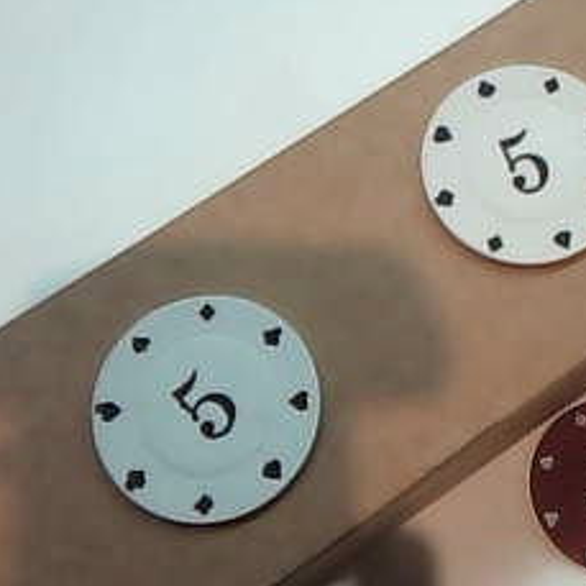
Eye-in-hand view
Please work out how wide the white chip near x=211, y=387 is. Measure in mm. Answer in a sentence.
To fit around the white chip near x=211, y=387, the fingers should spread 38 millimetres.
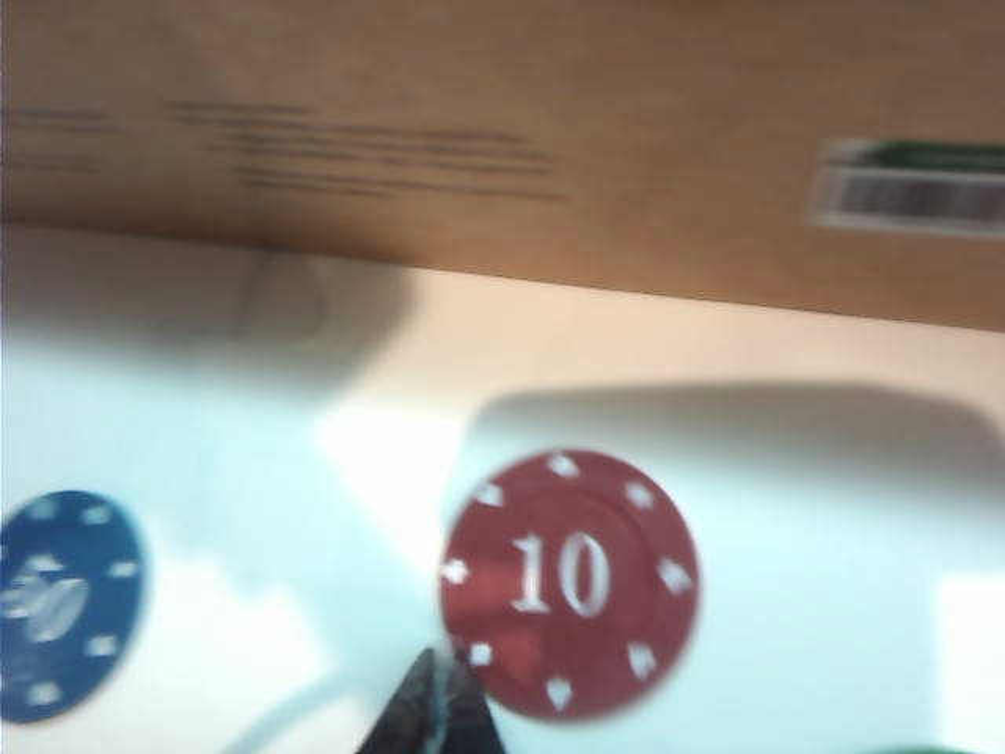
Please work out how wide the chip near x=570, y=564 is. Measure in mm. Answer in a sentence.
To fit around the chip near x=570, y=564, the fingers should spread 38 millimetres.
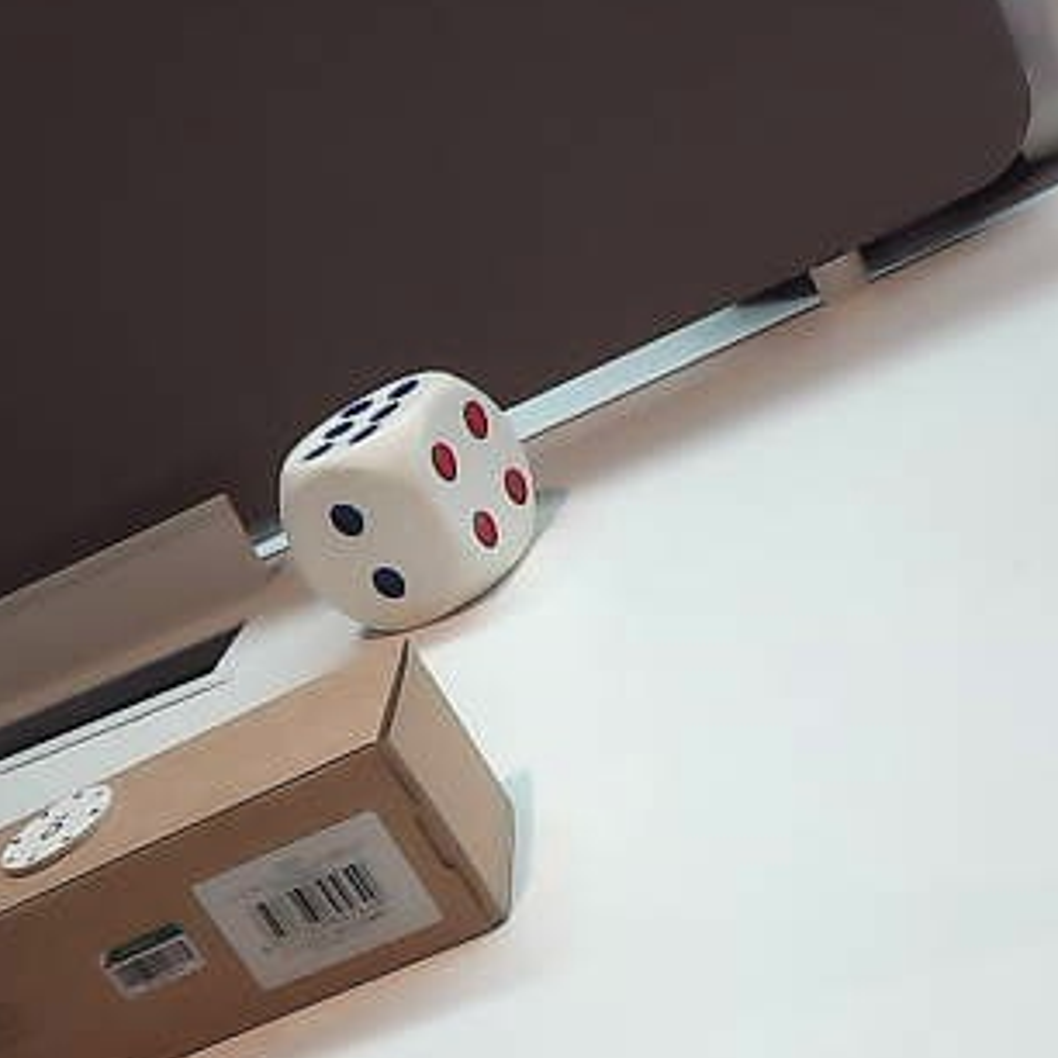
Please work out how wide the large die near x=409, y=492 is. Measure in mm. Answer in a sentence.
To fit around the large die near x=409, y=492, the fingers should spread 108 millimetres.
